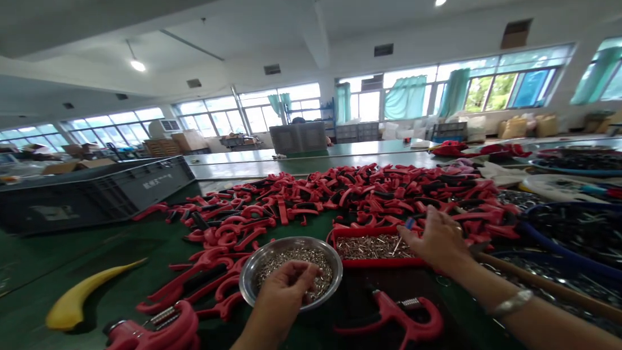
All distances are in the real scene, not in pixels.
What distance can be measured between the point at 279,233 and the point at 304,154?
153.5 centimetres

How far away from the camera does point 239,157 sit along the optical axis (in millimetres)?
6854

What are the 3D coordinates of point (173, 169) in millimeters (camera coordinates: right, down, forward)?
(-786, -39, 1015)

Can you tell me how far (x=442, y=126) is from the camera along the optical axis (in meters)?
5.114

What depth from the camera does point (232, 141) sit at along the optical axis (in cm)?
696.4

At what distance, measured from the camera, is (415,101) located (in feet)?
17.679

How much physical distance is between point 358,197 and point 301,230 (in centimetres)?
24.2

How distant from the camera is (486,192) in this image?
1.721 feet

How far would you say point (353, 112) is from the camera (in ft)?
17.774

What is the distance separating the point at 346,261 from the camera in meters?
0.343

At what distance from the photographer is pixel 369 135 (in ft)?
16.591

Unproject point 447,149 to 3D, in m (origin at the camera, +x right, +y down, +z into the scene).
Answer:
(0.936, -0.225, 1.223)

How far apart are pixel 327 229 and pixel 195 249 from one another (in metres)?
0.397

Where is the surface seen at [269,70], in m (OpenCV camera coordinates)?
(-1.172, -3.922, 5.352)

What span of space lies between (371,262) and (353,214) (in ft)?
0.721

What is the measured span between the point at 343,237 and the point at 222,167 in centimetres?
807.9

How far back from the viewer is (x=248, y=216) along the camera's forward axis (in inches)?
22.19
